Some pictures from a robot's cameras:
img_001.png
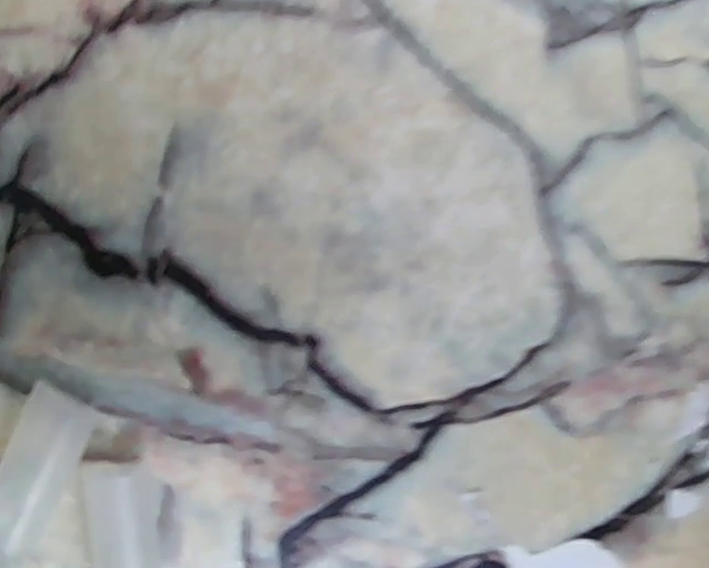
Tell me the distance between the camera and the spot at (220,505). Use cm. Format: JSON {"answer_cm": 16.1}
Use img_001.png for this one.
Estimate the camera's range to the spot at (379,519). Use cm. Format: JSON {"answer_cm": 17.5}
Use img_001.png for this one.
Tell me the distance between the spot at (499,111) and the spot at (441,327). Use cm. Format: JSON {"answer_cm": 5.8}
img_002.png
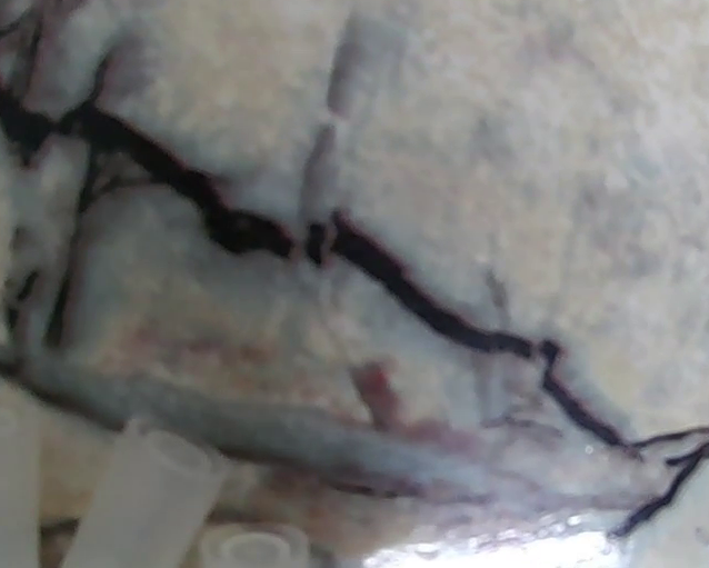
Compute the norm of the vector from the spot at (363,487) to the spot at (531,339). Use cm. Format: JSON {"answer_cm": 3.3}
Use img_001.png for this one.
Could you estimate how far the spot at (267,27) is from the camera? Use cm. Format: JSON {"answer_cm": 16.5}
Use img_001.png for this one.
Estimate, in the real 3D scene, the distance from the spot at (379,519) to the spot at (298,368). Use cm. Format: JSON {"answer_cm": 4.3}
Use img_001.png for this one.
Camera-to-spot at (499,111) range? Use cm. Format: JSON {"answer_cm": 18.7}
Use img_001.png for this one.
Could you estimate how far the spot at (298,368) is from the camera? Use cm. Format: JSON {"answer_cm": 16.8}
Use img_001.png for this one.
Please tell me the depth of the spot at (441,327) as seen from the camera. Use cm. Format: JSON {"answer_cm": 18.1}
